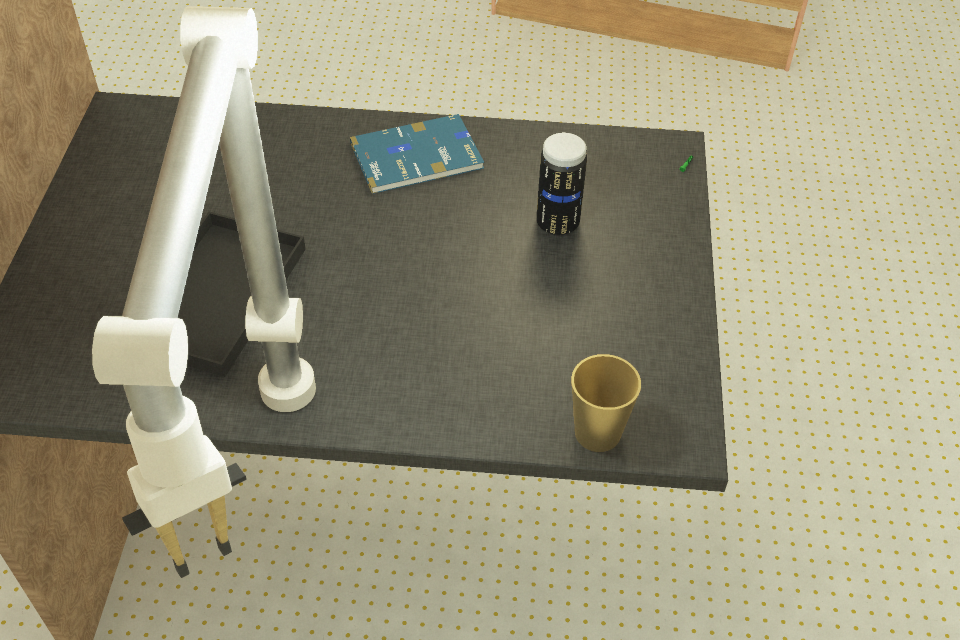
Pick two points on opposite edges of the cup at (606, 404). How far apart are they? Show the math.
Physical size ~ 12.2 cm
Opposite edges: (606, 354), (606, 450)
Size in pixels = 450 - 354 = 96 px
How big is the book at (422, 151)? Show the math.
Physical size ~ 18.3 cm
Opposite edges: (360, 165), (472, 140)
Size in pixels = sqrt((472 - 360)**2 + (165 - 140)**2) = 115 px
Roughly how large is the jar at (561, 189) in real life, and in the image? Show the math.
Physical size ~ 15.4 cm
Opposite edges: (558, 234), (565, 133)
Size in pixels = sqrt((565 - 558)**2 + (234 - 133)**2) = 101 px
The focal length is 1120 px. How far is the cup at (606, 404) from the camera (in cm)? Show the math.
Depth = focal length * physical size / size in pixels = 1120 * 12.2 / 96 = 142.3 cm
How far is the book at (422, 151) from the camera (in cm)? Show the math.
Depth = focal length * physical size / size in pixels = 1120 * 18.3 / 115 = 178.2 cm
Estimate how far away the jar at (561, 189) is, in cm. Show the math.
Depth = focal length * physical size / size in pixels = 1120 * 15.4 / 101 = 170.8 cm
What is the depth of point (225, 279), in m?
1.59
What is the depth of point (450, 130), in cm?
179.5
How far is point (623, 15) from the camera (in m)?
3.32
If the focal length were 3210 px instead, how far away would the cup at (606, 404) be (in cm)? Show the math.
Depth = focal length * physical size / size in pixels = 3210 * 12.2 / 96 = 407.9 cm
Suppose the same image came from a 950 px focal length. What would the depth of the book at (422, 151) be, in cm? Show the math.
Depth = focal length * physical size / size in pixels = 950 * 18.3 / 115 = 151.2 cm
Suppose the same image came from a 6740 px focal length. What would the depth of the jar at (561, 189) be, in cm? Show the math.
Depth = focal length * physical size / size in pixels = 6740 * 15.4 / 101 = 1027.7 cm
